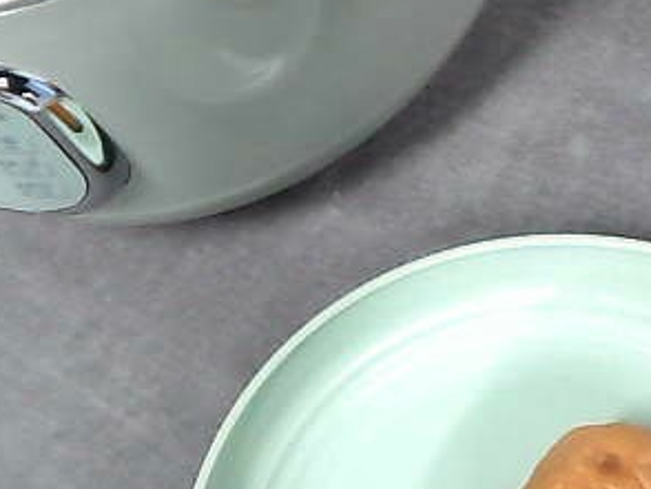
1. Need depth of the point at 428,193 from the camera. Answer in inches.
Around 13.3 inches.
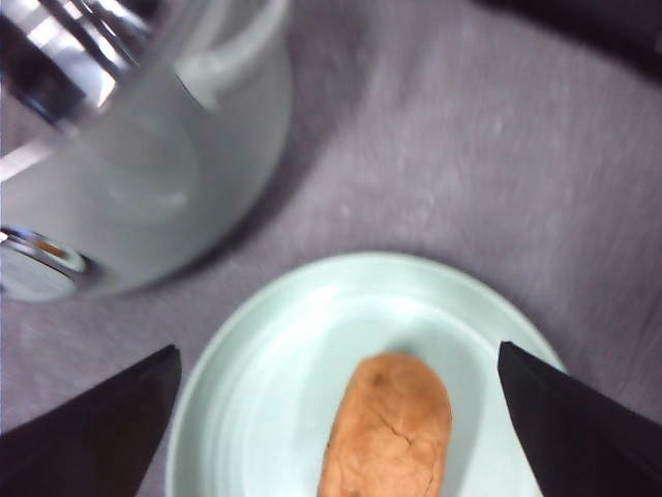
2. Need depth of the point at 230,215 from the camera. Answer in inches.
Around 10.6 inches.
